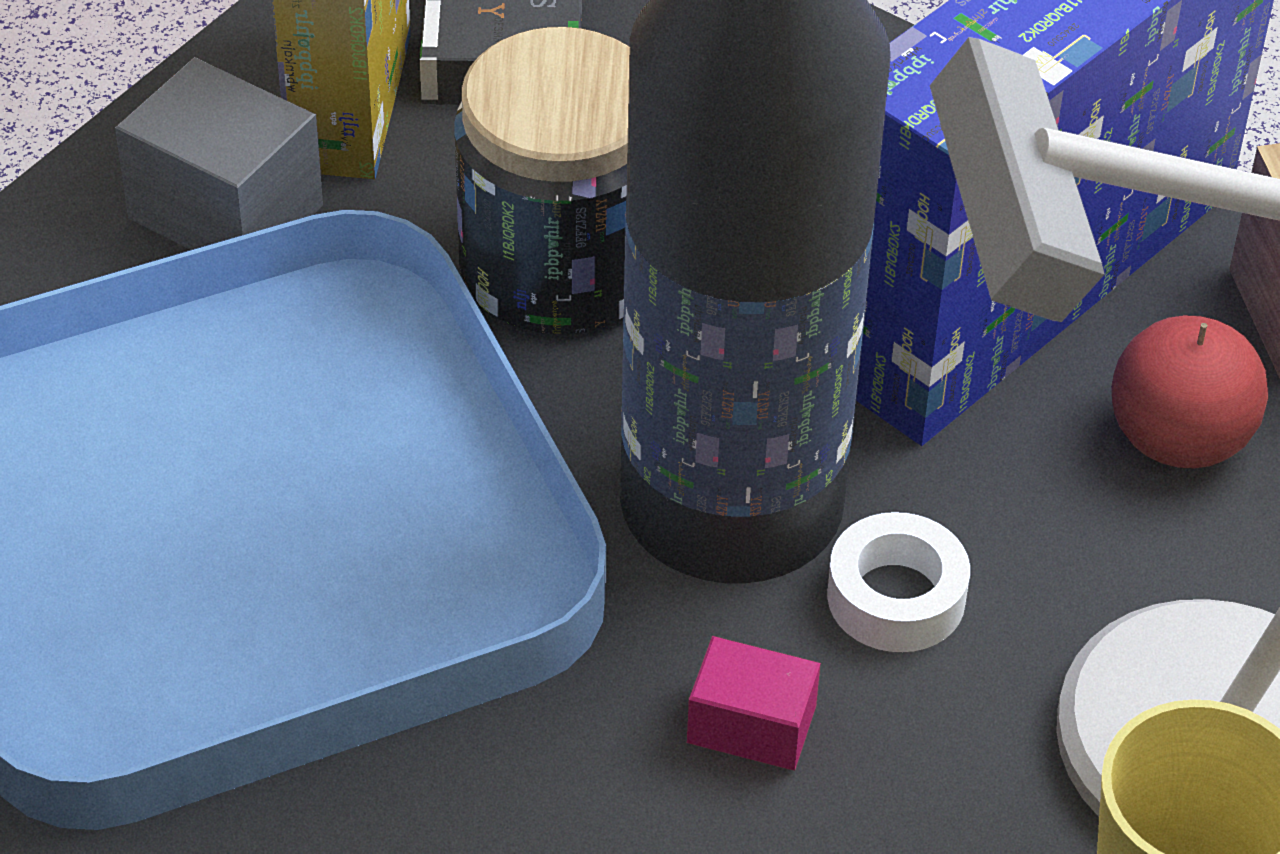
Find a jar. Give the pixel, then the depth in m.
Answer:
(545,179), 1.219 m

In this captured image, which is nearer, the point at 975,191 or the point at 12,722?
the point at 975,191

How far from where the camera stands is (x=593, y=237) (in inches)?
48.83

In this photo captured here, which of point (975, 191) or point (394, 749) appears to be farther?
point (394, 749)

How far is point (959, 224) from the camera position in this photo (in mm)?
1161

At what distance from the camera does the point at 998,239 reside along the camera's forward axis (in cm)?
89.4

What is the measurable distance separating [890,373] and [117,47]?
1336 mm

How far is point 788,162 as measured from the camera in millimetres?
1037

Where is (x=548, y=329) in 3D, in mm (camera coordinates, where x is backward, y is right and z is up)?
(-1277, -37, 40)

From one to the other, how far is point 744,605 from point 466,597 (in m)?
0.106

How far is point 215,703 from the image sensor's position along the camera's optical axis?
1155 millimetres

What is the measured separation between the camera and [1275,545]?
1.219 metres

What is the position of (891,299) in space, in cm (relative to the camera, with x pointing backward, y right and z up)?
(-120.8, 9.7, 4.9)

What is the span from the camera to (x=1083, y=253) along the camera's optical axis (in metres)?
0.885

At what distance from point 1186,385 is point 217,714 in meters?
0.388

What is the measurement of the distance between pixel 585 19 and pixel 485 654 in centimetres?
38.4

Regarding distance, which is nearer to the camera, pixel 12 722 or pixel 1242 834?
pixel 1242 834

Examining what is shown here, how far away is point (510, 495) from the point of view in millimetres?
1224
